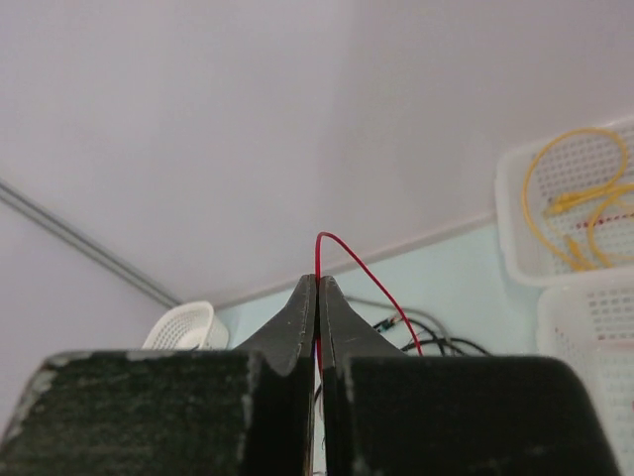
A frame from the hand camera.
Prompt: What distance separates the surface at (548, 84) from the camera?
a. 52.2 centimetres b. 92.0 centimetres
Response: a

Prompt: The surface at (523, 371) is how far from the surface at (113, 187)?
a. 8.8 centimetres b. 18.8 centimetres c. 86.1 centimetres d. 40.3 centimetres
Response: c

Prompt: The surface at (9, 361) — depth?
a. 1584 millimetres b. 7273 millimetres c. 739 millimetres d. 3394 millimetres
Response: c

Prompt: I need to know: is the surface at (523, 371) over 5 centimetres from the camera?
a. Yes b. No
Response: b

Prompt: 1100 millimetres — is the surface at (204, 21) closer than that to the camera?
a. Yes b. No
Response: a

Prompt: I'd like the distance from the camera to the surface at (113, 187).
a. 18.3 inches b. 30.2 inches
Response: b

